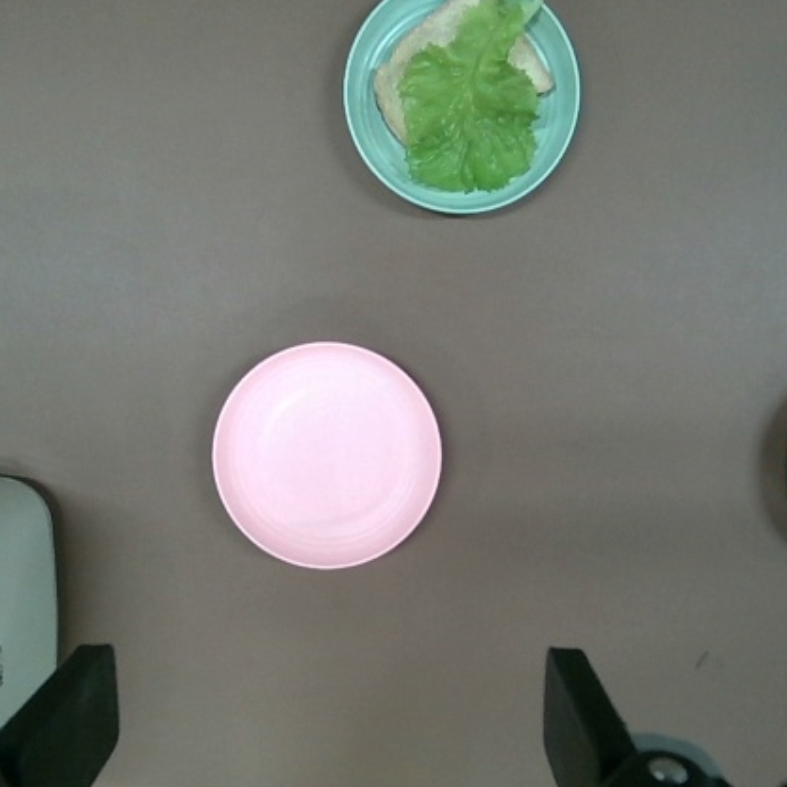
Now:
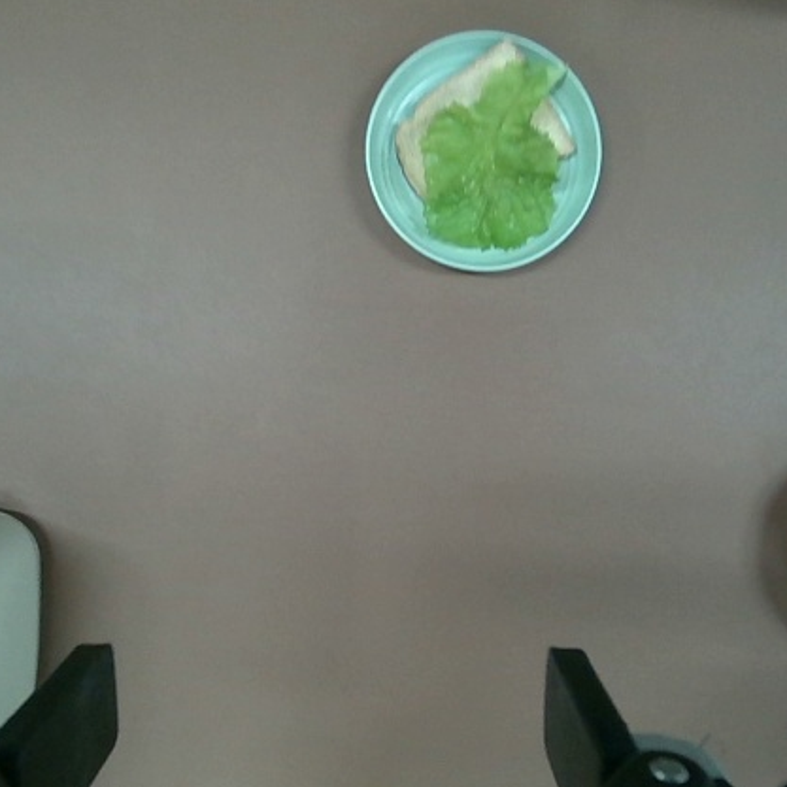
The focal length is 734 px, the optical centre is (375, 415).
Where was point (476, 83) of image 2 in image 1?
[451, 23]
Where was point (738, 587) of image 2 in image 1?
[731, 511]
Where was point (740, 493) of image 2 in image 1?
[730, 419]
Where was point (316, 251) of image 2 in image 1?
[301, 204]
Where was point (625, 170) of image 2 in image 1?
[605, 104]
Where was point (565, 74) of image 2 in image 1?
[540, 8]
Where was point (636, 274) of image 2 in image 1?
[620, 208]
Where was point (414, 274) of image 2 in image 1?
[399, 221]
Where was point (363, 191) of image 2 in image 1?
[344, 140]
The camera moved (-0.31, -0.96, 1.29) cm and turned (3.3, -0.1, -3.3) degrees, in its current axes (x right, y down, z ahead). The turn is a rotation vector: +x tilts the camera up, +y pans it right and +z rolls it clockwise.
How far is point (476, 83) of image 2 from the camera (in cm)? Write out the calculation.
In image 1: (451, 23)
Lens distortion: small
Corrected for the turn = (451, 23) rotated by (-3.3, 0.1, 3.3) degrees = (471, 81)
Disparity in x = 471 - 476 = -5 px, too small to triangulate
Estimated depth ≈ 60.6 cm
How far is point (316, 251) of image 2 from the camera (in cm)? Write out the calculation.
In image 1: (301, 204)
Lens distortion: small
Corrected for the turn = (301, 204) rotated by (-3.3, 0.1, 3.3) degrees = (314, 245)
Disparity in y = 245 - 251 = -6 px, too small to triangulate
Estimated depth ≈ 63.7 cm
